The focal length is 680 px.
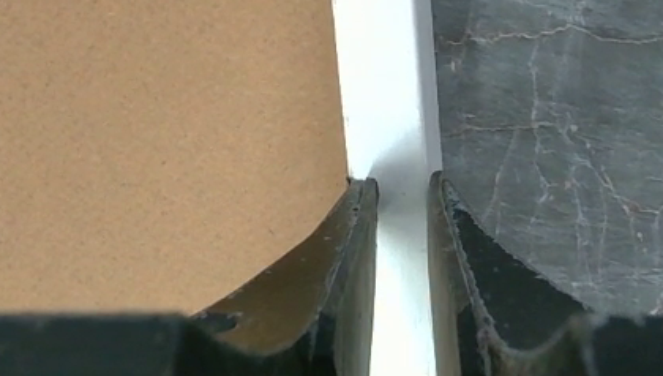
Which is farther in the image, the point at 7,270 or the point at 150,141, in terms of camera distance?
the point at 7,270

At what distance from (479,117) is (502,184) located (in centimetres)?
1.8

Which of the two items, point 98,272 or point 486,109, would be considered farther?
point 98,272

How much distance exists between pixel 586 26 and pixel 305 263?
0.097 m

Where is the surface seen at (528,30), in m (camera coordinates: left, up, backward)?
(-0.047, 0.038, -0.157)

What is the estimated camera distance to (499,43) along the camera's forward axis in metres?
0.160

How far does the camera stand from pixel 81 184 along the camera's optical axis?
0.180 meters

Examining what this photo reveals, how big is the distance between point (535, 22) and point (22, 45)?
4.88 inches

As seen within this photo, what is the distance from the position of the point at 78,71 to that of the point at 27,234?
4.8 cm

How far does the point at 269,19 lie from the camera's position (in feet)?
0.498

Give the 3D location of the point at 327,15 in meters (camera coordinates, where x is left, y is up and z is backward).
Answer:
(0.001, 0.038, -0.148)

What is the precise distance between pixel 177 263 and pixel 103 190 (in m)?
0.026

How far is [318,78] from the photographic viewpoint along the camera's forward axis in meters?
0.153

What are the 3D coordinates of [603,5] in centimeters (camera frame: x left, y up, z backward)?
(-6.4, 4.2, -15.0)

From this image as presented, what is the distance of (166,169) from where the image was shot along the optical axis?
6.75 inches

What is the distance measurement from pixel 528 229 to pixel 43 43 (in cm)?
12.8

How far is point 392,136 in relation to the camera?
0.149 metres

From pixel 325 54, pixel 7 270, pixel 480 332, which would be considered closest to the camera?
pixel 480 332

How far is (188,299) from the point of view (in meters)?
0.183

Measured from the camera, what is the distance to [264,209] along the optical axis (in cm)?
16.8

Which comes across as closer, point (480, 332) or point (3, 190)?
point (480, 332)

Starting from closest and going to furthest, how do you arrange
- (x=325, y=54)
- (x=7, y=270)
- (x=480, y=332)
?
(x=480, y=332), (x=325, y=54), (x=7, y=270)

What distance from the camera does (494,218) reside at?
175mm
